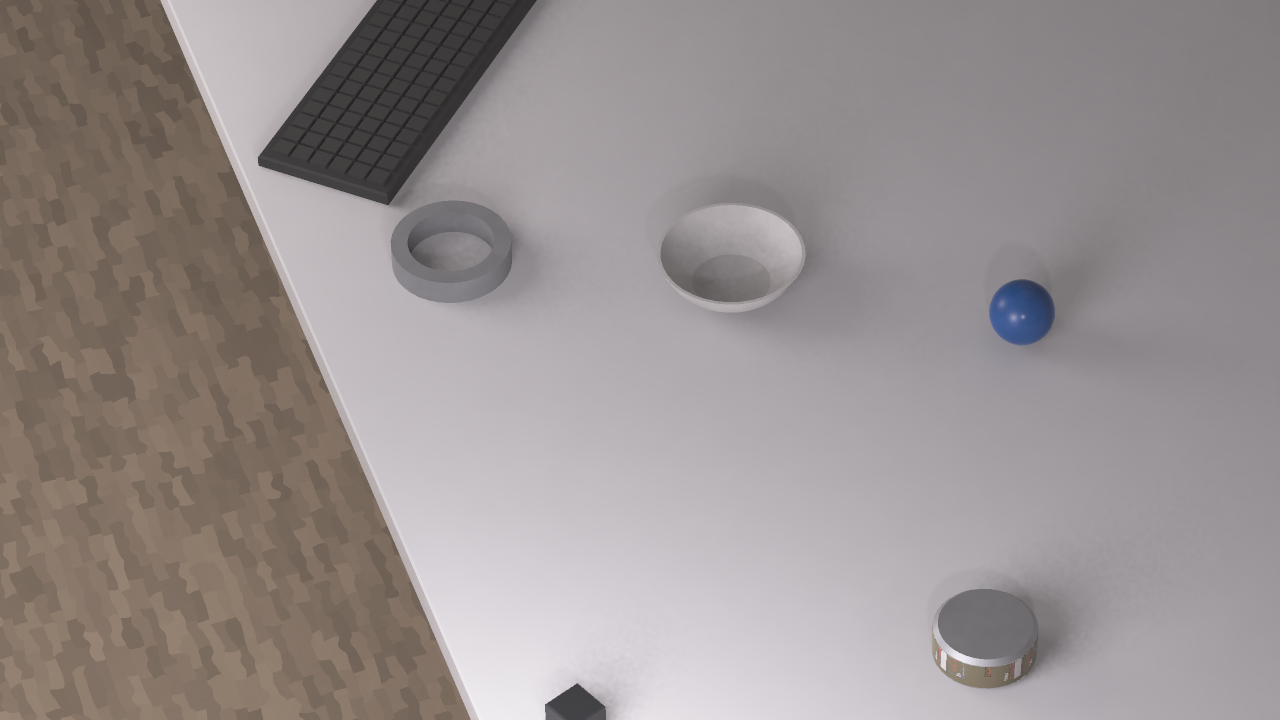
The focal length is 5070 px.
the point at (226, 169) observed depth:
5.71 metres
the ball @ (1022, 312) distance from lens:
4.32 metres
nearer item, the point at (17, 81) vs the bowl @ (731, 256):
the bowl @ (731, 256)
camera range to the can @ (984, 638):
4.07 metres
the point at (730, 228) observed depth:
4.44 metres
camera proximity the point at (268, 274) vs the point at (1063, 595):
the point at (1063, 595)
